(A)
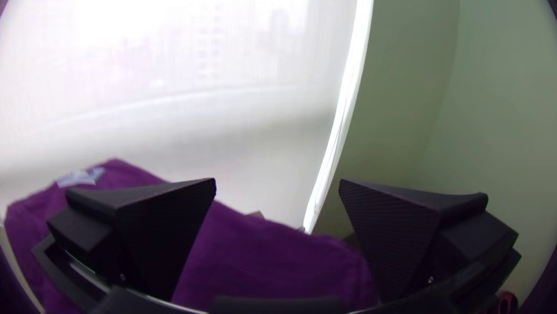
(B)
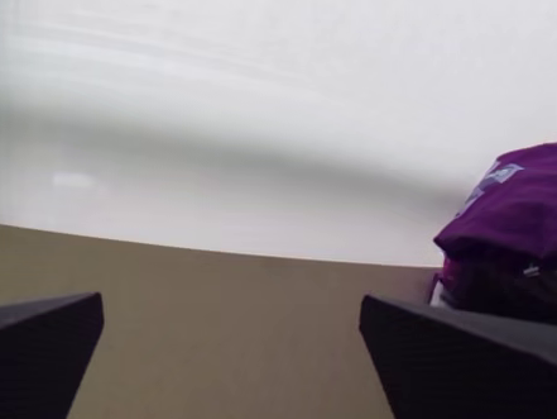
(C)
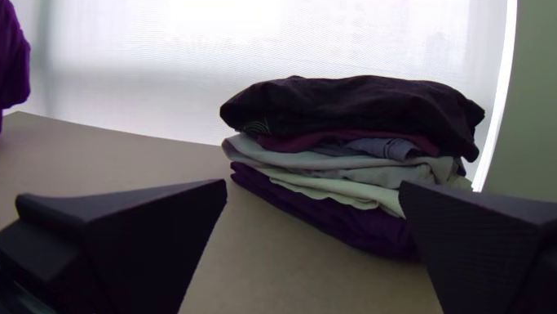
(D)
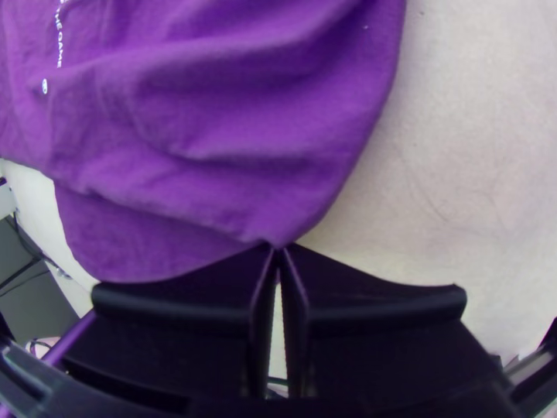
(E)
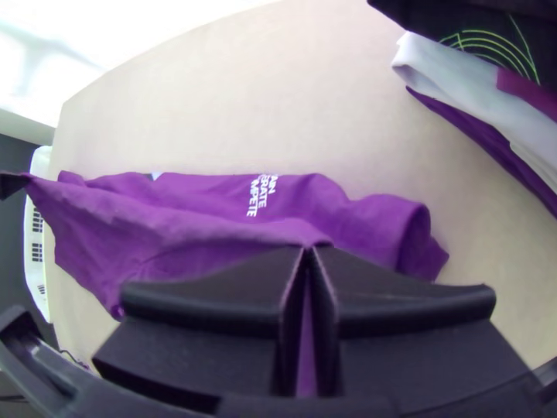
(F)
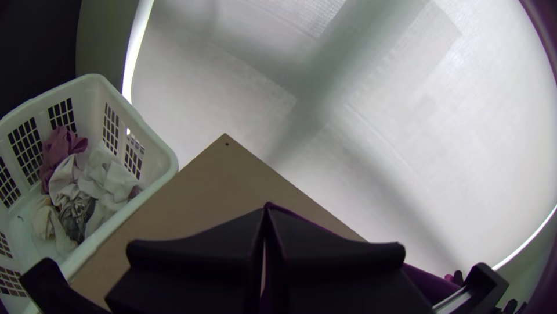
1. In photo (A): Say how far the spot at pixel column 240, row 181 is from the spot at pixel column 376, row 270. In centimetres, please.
41.4cm
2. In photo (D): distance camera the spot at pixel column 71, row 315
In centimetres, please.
42.7cm
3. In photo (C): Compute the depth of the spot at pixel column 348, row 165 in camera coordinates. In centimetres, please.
29.1cm
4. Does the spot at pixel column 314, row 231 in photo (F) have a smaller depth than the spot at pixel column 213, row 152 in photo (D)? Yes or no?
yes
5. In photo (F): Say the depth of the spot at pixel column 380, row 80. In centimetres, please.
30.4cm
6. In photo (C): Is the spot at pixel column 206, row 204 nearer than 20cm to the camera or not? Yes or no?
yes
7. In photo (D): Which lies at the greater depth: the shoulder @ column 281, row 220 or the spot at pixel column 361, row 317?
the shoulder @ column 281, row 220
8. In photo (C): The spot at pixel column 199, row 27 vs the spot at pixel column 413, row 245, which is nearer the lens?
the spot at pixel column 413, row 245
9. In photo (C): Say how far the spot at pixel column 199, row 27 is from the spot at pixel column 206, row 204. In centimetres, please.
59.4cm
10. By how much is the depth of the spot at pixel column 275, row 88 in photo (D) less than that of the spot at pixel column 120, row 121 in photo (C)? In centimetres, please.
59.4cm
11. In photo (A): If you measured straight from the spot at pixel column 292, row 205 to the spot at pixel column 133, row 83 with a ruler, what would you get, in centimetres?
55.0cm
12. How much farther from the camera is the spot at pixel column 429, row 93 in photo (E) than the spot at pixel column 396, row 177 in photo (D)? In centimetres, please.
4.1cm
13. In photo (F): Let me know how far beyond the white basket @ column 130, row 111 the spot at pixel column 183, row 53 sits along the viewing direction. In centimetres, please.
6.8cm
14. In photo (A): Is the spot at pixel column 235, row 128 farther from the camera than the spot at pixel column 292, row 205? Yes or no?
no
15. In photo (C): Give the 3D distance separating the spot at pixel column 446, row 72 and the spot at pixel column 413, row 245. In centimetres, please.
52.6cm
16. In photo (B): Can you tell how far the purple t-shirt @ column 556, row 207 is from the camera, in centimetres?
42.4cm
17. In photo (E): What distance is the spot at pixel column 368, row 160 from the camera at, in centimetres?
19.4cm
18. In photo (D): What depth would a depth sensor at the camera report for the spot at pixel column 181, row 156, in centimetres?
10.0cm
